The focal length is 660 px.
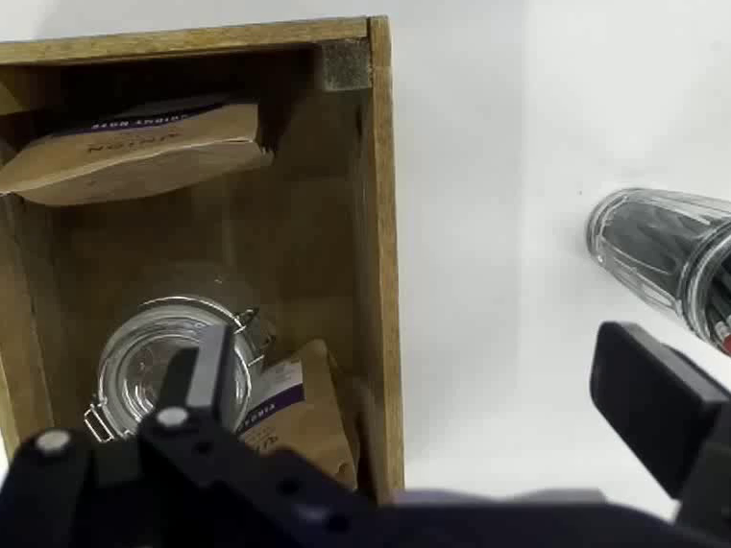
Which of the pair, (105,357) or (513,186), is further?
(513,186)

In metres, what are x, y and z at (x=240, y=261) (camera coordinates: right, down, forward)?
(-0.090, -0.009, 0.466)

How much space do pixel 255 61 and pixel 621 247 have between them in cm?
26.7

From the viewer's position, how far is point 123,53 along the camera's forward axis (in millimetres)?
290

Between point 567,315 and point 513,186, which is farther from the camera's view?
point 567,315

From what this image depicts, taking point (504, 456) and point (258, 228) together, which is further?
point (504, 456)

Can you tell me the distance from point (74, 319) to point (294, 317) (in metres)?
0.159

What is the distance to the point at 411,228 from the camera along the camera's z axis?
0.483 m

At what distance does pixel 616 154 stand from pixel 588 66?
0.213 ft

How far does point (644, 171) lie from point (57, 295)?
0.416 meters

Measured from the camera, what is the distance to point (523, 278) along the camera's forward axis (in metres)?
0.506

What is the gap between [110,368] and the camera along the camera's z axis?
1.223 ft

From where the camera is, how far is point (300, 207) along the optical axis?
1.511 ft

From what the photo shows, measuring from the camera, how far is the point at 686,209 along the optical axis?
0.412 metres

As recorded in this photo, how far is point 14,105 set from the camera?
31.3cm

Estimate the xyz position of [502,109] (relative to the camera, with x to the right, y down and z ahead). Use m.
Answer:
(0.093, -0.113, 0.467)

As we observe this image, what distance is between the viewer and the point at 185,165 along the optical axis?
0.912 ft
